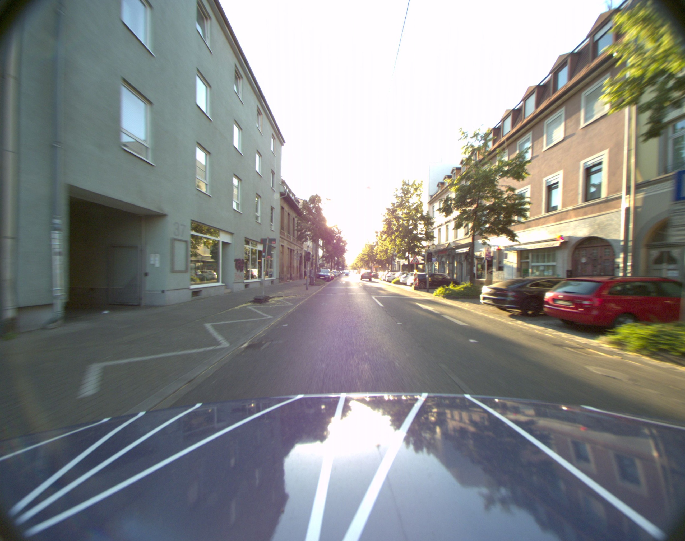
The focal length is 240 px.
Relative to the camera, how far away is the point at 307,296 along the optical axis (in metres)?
15.4

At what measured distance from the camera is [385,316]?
28.2 feet

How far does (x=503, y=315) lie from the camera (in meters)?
9.44

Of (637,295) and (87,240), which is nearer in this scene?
(637,295)

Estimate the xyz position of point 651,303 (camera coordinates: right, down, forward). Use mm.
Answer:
(7648, 749, 5973)

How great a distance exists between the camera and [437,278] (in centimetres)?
2133

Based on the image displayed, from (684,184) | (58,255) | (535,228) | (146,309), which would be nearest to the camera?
(684,184)

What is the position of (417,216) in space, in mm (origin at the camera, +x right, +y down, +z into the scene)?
(8407, -6507, 27599)

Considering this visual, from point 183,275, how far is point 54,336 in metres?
4.28

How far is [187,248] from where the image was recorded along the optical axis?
31.0ft

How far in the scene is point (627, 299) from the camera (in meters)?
5.98

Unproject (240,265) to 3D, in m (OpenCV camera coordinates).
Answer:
(-6.05, -0.45, 14.05)

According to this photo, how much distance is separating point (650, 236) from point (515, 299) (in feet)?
24.4

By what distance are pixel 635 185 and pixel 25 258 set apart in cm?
2016

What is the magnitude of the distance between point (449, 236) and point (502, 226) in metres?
16.7

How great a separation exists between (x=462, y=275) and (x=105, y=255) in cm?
2900

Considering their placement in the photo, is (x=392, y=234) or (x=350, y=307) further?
(x=392, y=234)

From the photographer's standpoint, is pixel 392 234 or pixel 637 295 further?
pixel 392 234

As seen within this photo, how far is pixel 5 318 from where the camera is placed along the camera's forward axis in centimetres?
445

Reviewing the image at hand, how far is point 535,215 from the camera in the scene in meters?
16.2

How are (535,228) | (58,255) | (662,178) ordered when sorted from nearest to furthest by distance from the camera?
(58,255), (662,178), (535,228)

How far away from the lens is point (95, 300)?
837 cm

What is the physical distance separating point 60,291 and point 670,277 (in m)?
19.7
